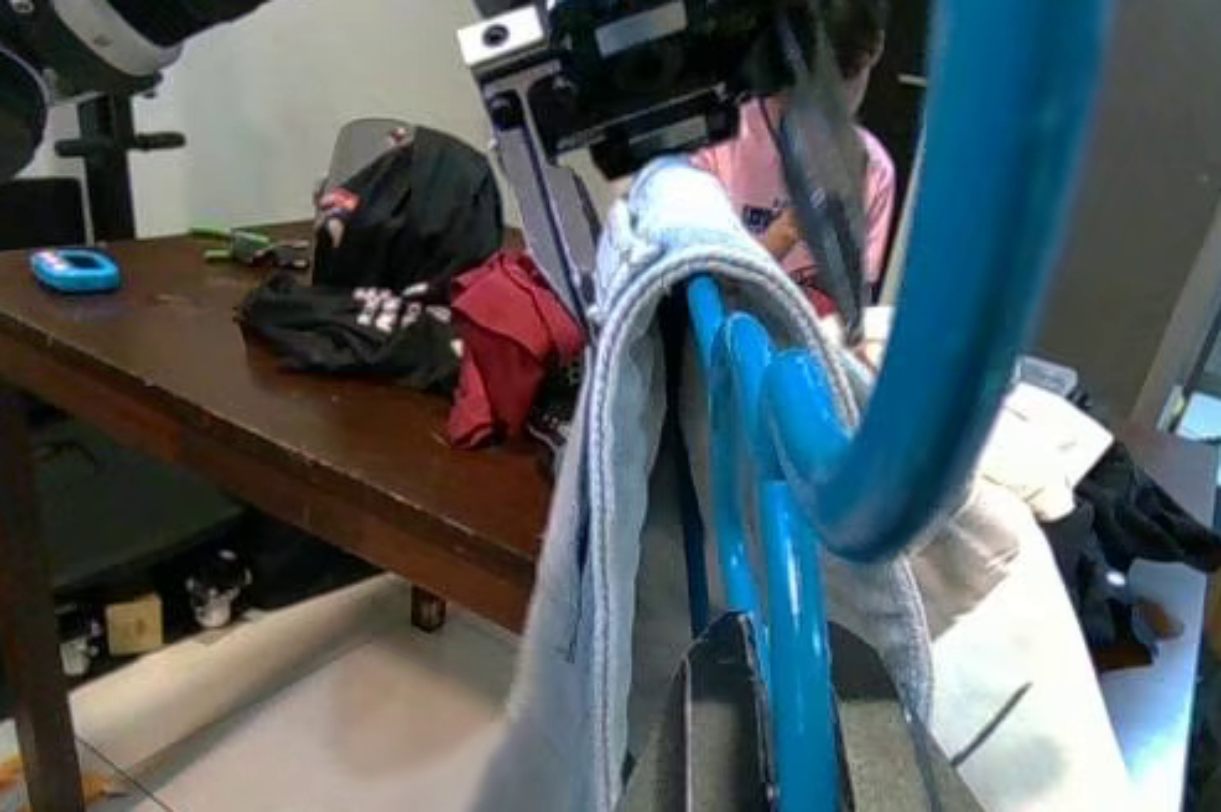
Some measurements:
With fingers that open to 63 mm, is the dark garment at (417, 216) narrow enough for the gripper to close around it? No
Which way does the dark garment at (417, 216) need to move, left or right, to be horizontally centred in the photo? Right
